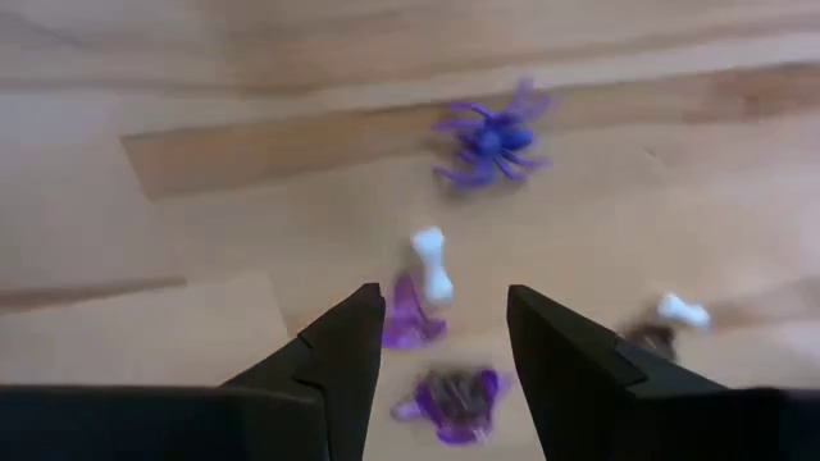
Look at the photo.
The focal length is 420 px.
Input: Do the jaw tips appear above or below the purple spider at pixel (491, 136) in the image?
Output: Below.
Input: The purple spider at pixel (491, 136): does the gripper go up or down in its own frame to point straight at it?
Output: Up.
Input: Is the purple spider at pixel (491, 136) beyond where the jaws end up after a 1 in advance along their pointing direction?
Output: No.
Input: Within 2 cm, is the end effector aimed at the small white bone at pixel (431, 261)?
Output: Yes.
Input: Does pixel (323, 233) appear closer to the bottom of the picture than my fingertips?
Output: No.
